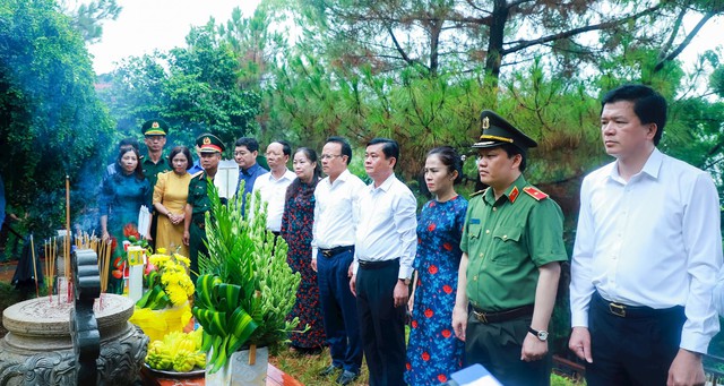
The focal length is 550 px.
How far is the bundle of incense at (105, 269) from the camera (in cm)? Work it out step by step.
Endpoints: (108, 240), (102, 293)
Physical size ≈ 24.4 cm
Size in pixels = √((108 - 102)² + (293 - 240)²) = 53 px
Depth = focal length · physical size / size in pixels = 550 · 24.4 / 53 = 253.2 cm
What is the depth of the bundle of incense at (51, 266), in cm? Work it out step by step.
Endpoints: (51, 237), (51, 296)
Physical size ≈ 23.4 cm
Size in pixels = 296 - 237 = 59 px
Depth = focal length · physical size / size in pixels = 550 · 23.4 / 59 = 218.1 cm
